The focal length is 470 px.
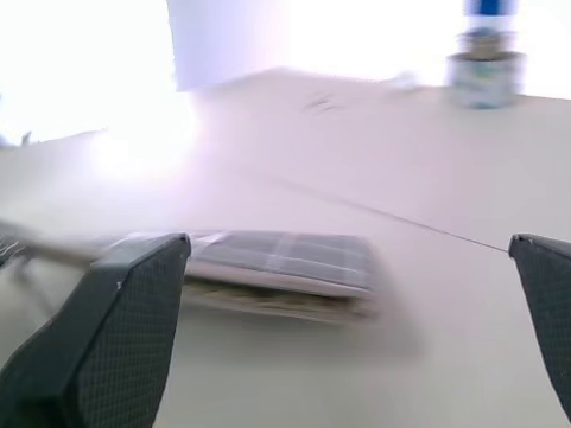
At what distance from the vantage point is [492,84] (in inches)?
22.16

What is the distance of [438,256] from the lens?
28.7 centimetres

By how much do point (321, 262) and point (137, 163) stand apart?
343mm

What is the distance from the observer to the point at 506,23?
563mm

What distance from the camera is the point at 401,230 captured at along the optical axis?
32.4cm

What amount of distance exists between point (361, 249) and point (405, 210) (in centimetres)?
7.7

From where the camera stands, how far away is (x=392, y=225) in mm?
333

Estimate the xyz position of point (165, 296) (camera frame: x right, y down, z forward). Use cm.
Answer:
(-2.2, 1.5, 8.7)

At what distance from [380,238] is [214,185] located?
18.8cm

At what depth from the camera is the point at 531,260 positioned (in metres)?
0.092

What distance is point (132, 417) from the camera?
7.0cm

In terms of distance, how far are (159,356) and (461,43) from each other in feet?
1.912

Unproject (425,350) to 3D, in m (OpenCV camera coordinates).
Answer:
(0.065, 0.064, 0.215)

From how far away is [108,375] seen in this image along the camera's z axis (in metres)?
0.065

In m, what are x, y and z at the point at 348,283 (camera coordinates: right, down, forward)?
(0.032, 0.035, 0.232)

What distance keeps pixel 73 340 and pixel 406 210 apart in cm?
31.6

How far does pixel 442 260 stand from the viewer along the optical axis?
282 mm

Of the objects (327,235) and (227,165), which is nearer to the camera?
(327,235)
